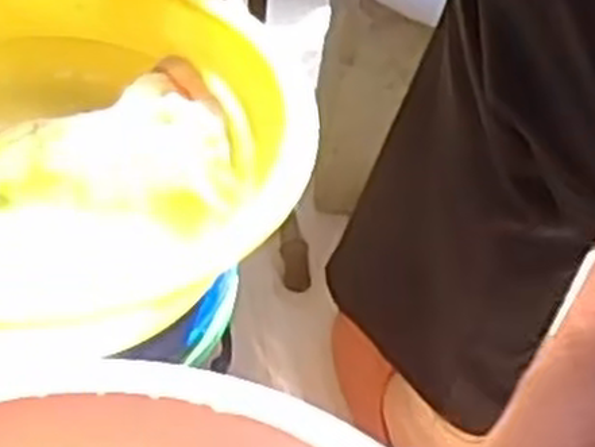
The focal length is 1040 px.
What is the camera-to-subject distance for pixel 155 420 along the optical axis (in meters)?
0.458

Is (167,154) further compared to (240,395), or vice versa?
(167,154)

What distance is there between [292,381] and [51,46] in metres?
0.386

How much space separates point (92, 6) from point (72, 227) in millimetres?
190

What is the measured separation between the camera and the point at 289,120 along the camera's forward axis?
2.007 ft

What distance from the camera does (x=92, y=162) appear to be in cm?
70.0

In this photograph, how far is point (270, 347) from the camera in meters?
0.971

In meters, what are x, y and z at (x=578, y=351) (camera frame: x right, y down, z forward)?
(0.082, 0.038, 0.317)

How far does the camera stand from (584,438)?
300mm

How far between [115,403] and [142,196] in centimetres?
25.9

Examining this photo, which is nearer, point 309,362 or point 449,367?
point 449,367

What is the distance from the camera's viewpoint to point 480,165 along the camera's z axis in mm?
582

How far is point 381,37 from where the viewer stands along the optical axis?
0.913 m

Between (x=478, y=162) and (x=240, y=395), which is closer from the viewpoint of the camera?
(x=240, y=395)

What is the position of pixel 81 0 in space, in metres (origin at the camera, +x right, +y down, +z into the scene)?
(-0.161, -0.167, 0.765)

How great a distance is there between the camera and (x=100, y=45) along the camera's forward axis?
775 millimetres

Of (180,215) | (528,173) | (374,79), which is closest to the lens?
(528,173)

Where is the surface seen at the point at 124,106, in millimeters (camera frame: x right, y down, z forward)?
(-122, -83, 729)

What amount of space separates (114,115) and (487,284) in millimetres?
280

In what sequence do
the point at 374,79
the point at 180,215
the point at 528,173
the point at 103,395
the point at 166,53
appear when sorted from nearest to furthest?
1. the point at 103,395
2. the point at 528,173
3. the point at 180,215
4. the point at 166,53
5. the point at 374,79

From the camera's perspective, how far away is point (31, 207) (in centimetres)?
67.7

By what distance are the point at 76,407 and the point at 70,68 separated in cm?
39.0

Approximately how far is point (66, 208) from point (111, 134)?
0.066 m
